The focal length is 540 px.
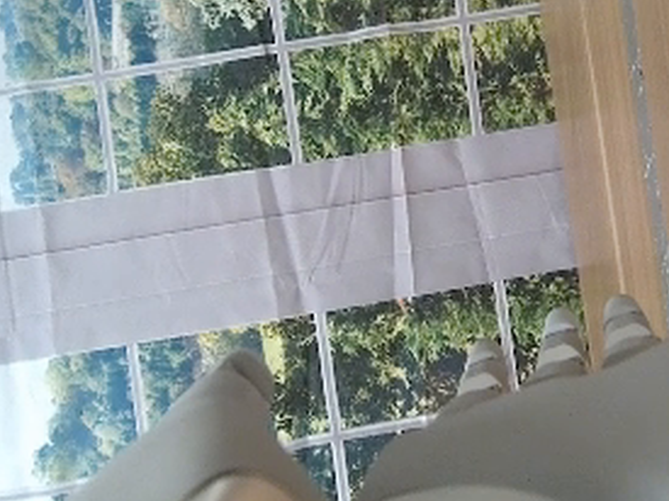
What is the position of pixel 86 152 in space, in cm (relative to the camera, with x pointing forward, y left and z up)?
(65.3, 25.1, 9.7)

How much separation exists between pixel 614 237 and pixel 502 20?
0.281 meters

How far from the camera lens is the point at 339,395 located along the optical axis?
600 millimetres

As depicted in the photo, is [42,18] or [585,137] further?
[42,18]

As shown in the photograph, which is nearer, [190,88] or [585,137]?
[585,137]

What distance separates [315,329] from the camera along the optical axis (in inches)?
23.76

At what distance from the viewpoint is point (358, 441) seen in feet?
1.960

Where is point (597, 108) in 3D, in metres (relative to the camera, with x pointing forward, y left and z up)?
(0.383, -0.202, 0.101)

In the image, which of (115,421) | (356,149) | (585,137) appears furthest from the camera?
(115,421)

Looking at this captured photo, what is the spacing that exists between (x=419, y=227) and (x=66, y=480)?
445 mm

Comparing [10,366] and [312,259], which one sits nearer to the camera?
[312,259]

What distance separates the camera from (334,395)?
1.972ft

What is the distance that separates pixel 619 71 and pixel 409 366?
0.362 meters

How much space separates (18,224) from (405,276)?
1.351ft

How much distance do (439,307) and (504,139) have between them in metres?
0.183

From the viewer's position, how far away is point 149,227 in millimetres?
638

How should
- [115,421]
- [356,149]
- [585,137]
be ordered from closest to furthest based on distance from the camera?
1. [585,137]
2. [356,149]
3. [115,421]

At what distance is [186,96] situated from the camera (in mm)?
631

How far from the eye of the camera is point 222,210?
0.622m

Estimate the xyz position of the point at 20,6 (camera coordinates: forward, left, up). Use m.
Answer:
(0.669, 0.320, 0.240)

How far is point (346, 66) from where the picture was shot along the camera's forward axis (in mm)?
594

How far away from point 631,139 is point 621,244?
3.31 inches

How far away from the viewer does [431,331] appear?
0.582m
